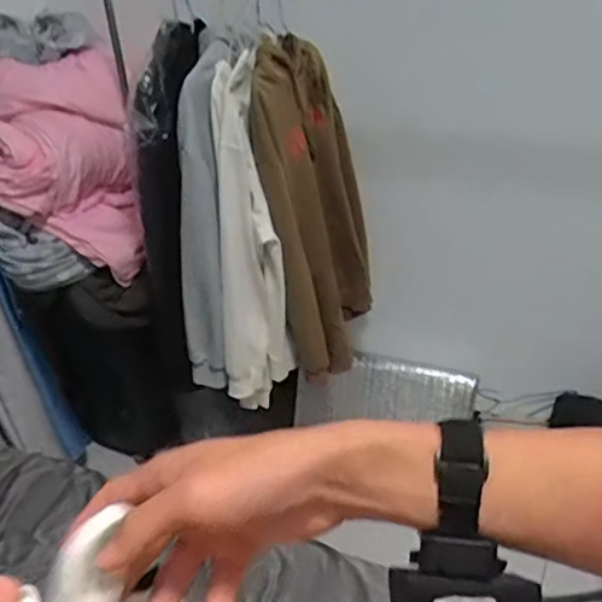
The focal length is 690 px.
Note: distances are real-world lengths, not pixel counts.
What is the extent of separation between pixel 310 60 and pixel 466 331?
84.9 cm

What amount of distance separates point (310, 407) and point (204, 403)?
297 millimetres

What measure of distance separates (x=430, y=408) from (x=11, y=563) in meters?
1.173

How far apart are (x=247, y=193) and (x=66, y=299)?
2.220ft

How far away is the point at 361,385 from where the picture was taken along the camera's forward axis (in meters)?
2.016

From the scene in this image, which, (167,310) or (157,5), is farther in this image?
(167,310)

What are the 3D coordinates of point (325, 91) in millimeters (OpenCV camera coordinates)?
(57, -491, 1608)

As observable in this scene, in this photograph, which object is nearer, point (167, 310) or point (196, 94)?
point (196, 94)

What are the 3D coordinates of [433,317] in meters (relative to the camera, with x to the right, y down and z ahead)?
(0.368, 0.047, 1.910)

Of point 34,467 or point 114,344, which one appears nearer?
point 34,467

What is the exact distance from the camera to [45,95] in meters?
1.738

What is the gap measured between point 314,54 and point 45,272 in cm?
86.5

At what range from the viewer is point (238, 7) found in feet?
4.923

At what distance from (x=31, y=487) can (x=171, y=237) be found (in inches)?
24.17

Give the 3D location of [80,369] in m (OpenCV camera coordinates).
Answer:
(-0.627, 0.195, 1.952)

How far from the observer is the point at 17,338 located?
1804 mm

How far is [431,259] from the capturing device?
1793 millimetres

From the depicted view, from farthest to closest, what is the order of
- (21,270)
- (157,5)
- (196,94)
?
(21,270), (157,5), (196,94)

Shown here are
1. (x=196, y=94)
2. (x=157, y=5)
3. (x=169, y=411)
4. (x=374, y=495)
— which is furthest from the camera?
(x=169, y=411)

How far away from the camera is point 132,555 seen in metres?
0.345

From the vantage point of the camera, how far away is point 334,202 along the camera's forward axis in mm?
1727

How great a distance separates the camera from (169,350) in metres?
1.863

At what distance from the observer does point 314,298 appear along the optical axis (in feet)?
5.233
